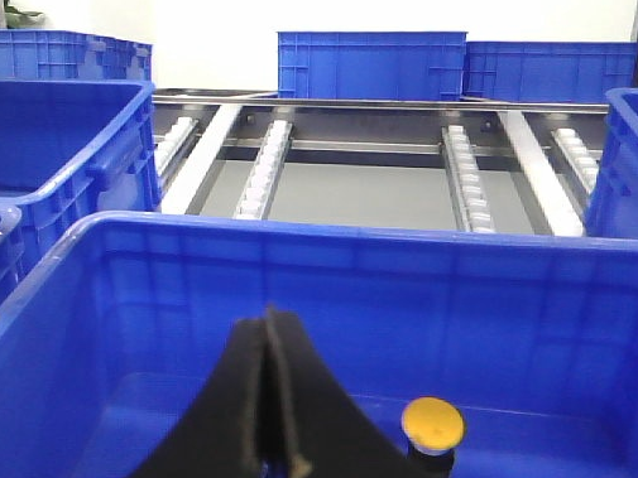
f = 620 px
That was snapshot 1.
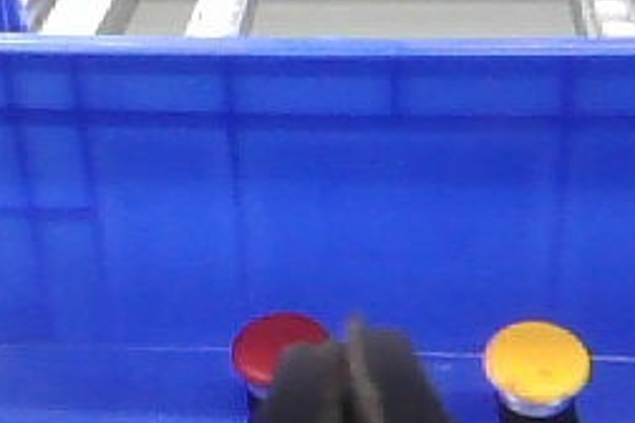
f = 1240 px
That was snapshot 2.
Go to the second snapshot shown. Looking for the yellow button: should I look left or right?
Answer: right
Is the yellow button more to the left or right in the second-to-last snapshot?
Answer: right
